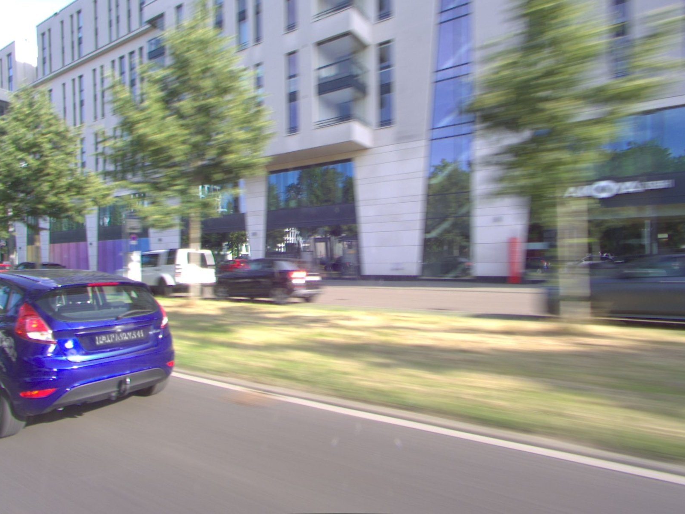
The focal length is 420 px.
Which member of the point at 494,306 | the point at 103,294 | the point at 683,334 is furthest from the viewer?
the point at 494,306

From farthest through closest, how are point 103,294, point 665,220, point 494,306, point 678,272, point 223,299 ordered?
1. point 665,220
2. point 223,299
3. point 494,306
4. point 678,272
5. point 103,294

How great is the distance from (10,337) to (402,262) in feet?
67.0

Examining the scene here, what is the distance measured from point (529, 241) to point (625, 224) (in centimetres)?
611

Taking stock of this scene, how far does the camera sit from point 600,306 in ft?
28.7

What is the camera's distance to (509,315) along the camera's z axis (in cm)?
1110

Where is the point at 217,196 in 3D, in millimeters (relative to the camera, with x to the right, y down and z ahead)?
(-3772, -1738, 12651)

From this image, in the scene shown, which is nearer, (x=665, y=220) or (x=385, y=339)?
(x=385, y=339)

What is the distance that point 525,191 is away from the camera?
26.1ft

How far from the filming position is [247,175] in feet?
42.8

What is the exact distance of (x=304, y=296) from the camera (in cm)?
1379

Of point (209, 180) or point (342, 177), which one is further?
point (342, 177)

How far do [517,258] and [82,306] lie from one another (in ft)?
63.0

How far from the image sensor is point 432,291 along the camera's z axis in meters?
17.5

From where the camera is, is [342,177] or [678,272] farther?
[342,177]

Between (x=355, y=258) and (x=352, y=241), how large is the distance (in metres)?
2.31

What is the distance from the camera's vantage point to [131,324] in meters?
3.71

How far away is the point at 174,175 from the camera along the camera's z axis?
12.1 meters

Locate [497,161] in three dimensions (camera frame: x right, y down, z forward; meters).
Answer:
(2.98, -1.76, 8.15)

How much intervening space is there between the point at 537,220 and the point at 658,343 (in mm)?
2621

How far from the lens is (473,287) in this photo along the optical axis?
18.8m

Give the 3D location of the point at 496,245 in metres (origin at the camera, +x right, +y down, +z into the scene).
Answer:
(7.45, -0.54, 20.45)

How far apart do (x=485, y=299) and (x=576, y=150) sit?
9.14m
